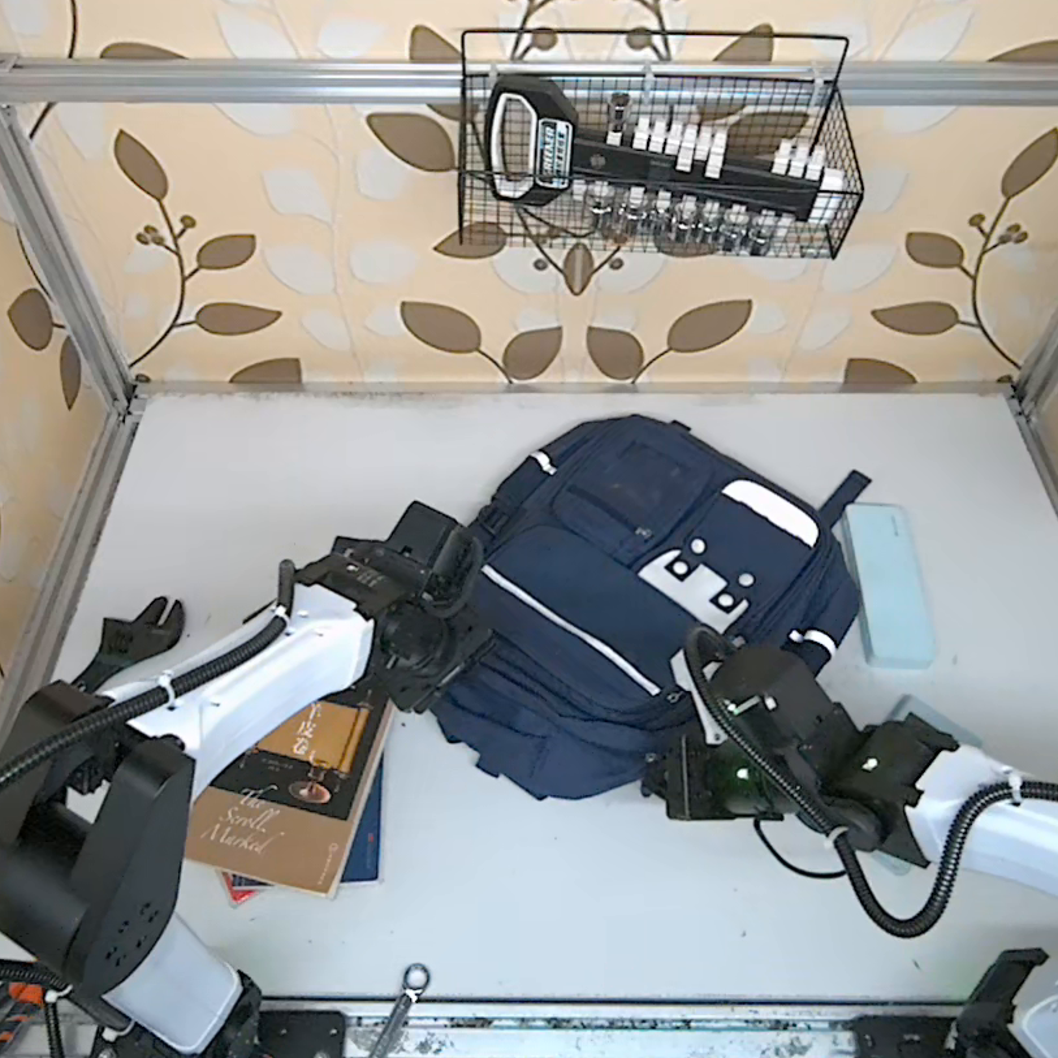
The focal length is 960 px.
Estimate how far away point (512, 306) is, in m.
1.165
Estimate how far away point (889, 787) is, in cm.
60.2
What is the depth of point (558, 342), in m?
1.219
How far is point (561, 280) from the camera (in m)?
1.141
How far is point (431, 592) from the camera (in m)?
0.738
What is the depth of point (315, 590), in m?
0.632
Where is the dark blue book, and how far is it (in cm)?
(366, 845), 85.1 cm
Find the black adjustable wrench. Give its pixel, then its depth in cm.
(155, 630), 99.9 cm
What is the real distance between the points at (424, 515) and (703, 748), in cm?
29.1
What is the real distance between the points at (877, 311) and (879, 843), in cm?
75.1
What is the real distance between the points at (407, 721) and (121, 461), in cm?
52.0
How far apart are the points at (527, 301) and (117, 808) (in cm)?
83.2
